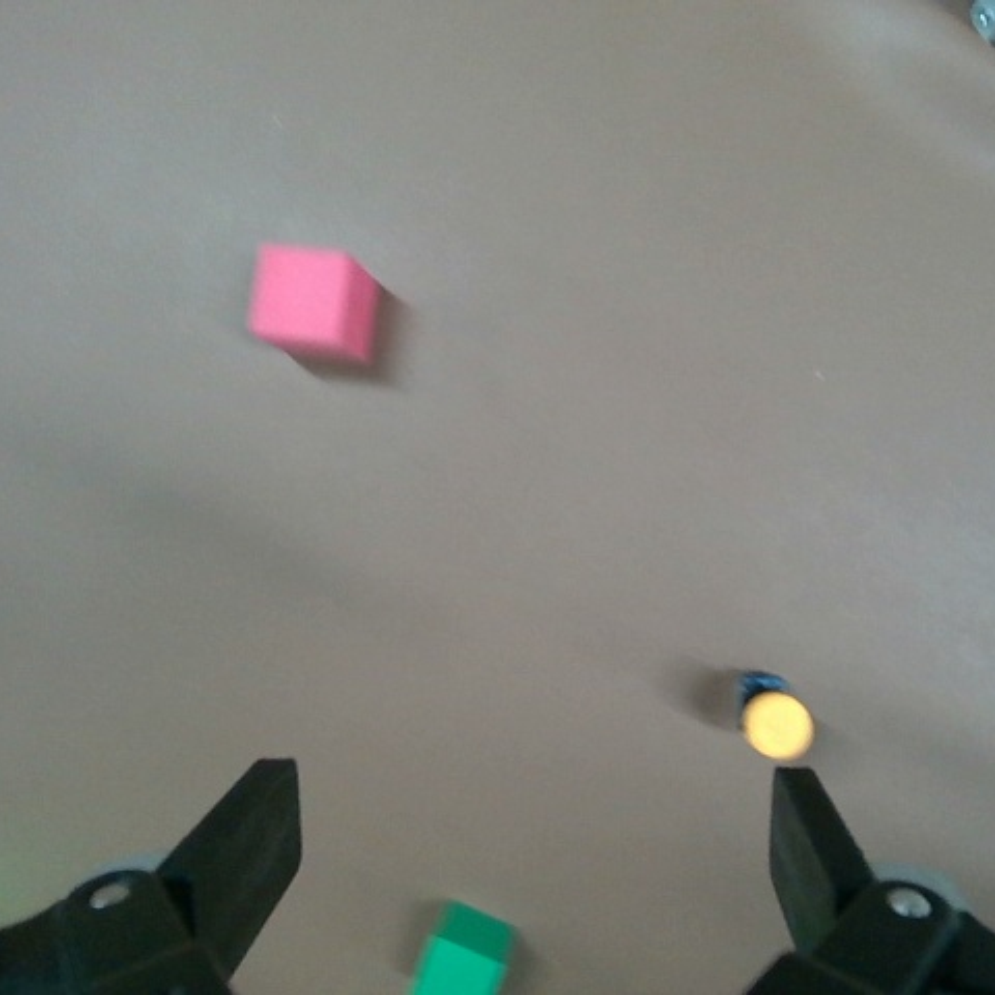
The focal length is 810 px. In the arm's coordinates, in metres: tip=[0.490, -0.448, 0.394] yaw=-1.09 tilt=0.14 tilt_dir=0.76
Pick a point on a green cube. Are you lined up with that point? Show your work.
Green cube: at (465, 954)
Where the gripper would land: (597, 622)
Gap right in the picture ~ -0.087 m
Gap up in the picture ~ -0.206 m
Picture right, in the arm's axes = (cos(yaw), sin(yaw)) = (cos(-1.09), sin(-1.09)) = (0.462, -0.887)
Picture up, in the arm's axes = (-sin(yaw), cos(yaw)) = (0.887, 0.462)
Move = gap right * picture right + gap up * picture up = -0.087 * (0.462, -0.887) + (-0.206) * (0.887, 0.462) = (-0.223, -0.018) m
Target = tip + move = (0.490, -0.448) + (-0.223, -0.018) = (0.267, -0.466) m
Length of the move = sqrt((-0.223)**2 + (-0.018)**2) = 0.224 m
Lined up (within 0.02 m)? 0.224 >= 0.02, so no
